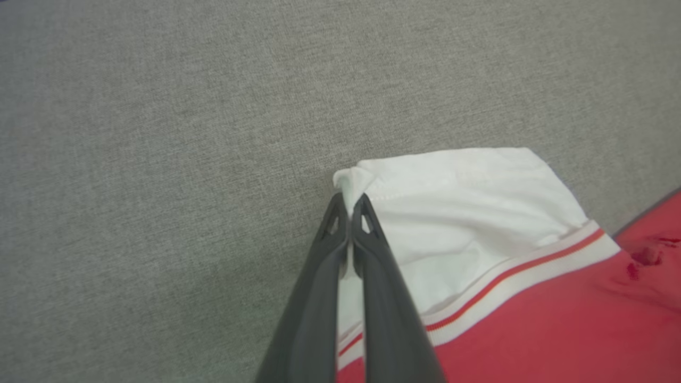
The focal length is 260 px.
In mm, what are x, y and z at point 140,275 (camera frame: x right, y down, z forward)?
(-94, 44, 118)

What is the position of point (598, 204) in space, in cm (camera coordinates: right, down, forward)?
(15.5, 1.3, 15.0)

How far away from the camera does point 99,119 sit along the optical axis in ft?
0.410

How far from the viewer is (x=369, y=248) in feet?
0.254

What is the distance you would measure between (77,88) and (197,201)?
0.290 feet

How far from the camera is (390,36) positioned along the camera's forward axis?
148 millimetres

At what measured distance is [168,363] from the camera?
0.116 meters

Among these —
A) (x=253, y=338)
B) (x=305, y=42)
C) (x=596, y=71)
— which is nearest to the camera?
(x=253, y=338)

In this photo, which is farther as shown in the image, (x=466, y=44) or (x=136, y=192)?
(x=466, y=44)

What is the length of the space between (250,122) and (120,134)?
0.210 ft

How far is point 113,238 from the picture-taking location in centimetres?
11.8

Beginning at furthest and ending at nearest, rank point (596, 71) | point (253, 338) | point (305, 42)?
point (596, 71), point (305, 42), point (253, 338)

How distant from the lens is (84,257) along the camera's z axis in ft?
0.381

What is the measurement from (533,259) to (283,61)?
0.173 m

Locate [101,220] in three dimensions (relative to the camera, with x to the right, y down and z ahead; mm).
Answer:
(-114, 18, 119)

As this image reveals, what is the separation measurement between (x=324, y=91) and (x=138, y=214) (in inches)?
4.31

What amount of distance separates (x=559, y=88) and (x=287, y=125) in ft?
0.548

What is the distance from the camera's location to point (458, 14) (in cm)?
15.6

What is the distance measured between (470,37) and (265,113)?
0.130 meters

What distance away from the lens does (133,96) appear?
0.128 meters

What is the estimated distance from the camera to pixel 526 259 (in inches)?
5.45

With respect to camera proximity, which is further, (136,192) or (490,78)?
(490,78)
